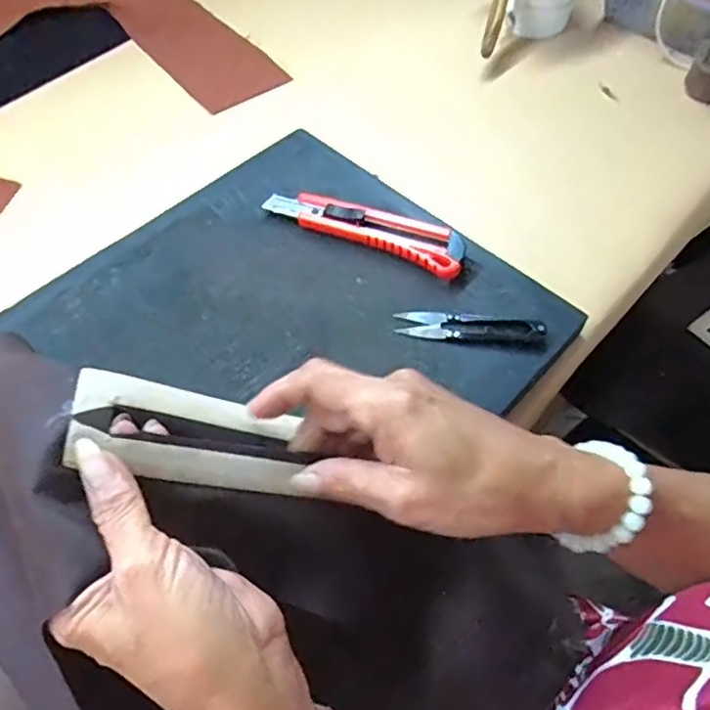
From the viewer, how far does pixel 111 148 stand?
547 millimetres

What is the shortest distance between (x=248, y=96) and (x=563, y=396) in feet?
1.611

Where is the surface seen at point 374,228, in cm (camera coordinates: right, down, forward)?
(1.4, -9.3, 44.9)

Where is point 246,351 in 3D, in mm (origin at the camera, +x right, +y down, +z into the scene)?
(-72, -2, 408)

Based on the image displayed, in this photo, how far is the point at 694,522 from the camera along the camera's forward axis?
265 mm

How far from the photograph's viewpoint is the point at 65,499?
0.232 meters

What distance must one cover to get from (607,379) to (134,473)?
606 millimetres

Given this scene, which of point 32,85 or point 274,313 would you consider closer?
point 274,313

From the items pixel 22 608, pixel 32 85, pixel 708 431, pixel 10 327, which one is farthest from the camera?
pixel 708 431

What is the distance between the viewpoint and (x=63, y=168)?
1.730ft

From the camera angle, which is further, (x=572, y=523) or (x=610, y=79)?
(x=610, y=79)

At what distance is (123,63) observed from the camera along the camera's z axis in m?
0.613

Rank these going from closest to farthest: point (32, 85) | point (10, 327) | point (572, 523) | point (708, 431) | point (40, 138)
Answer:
1. point (572, 523)
2. point (10, 327)
3. point (40, 138)
4. point (32, 85)
5. point (708, 431)

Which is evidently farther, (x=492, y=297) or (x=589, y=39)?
(x=589, y=39)

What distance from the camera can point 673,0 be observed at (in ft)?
1.999

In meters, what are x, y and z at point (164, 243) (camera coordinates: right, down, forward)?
(-0.142, -0.083, 0.453)

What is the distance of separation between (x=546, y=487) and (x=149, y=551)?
0.152m

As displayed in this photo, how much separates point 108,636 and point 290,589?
0.095m

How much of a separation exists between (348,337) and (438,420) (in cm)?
18.0

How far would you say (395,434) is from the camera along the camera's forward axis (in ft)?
0.802

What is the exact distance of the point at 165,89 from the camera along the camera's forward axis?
59.0 cm

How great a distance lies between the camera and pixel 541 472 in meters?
0.245

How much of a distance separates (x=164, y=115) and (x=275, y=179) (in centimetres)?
16.0
